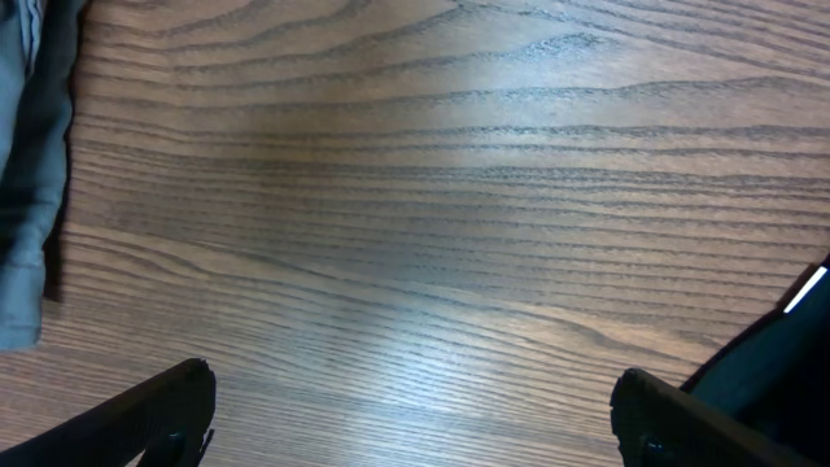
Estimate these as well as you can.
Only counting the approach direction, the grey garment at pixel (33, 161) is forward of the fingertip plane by 9.8cm.
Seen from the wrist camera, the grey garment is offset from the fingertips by 15.9cm left.
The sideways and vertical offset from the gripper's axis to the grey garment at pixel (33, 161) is 15.9cm left and 2.3cm up.
